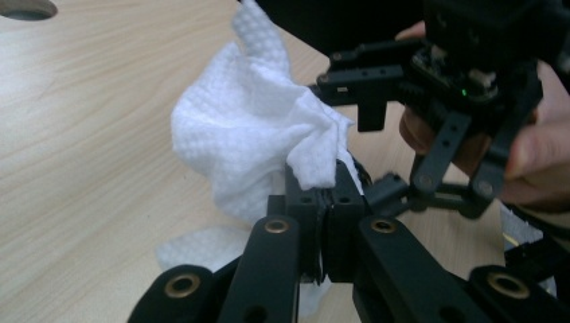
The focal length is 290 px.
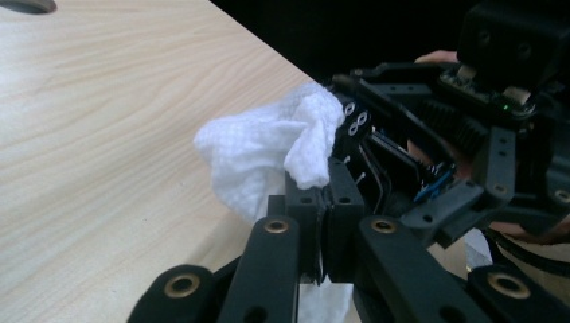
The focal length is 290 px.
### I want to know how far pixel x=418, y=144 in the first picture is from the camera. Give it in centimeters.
18.2 centimeters

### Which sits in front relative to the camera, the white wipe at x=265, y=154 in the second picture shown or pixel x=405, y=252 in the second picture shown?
Pixel x=405, y=252 in the second picture shown

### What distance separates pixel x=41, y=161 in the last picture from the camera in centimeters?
18.1 centimeters

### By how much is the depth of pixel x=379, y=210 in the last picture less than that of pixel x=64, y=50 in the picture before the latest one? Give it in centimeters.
14.0 centimeters

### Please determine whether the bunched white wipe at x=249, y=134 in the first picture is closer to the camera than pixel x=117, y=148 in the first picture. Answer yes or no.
Yes

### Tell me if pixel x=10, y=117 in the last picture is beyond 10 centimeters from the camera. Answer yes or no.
Yes

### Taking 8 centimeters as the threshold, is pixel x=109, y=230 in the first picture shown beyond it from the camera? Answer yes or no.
Yes

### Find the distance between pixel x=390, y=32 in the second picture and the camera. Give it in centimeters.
49.3 centimeters

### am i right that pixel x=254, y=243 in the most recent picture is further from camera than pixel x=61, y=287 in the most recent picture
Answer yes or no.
No

